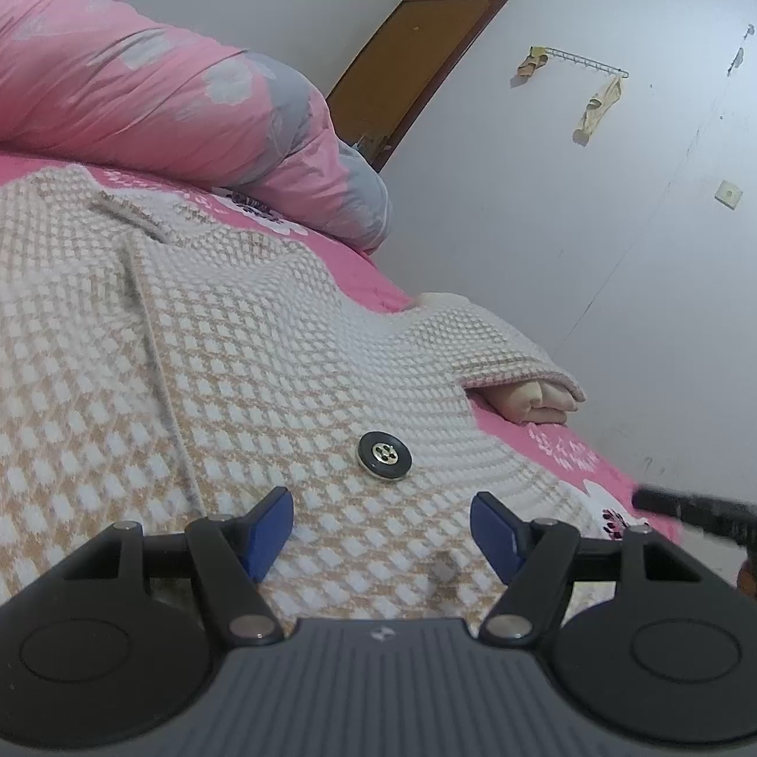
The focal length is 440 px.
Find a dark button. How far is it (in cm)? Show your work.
Pixel: (385, 456)
Endpoints: (359, 443), (409, 468)
Apparent size = sqrt((409 - 359)**2 + (468 - 443)**2) = 56 px
Actual size ~ 2.7 cm
Depth = focal length * actual size / apparent size = 440 * 2.7 / 56 = 21.2 cm
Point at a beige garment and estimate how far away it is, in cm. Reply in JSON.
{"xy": [608, 95], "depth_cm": 125.6}
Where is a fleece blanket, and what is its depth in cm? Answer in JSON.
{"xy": [116, 353], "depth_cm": 16.9}
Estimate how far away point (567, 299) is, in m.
1.373
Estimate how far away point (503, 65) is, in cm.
155.2
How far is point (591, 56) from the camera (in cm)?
128.1
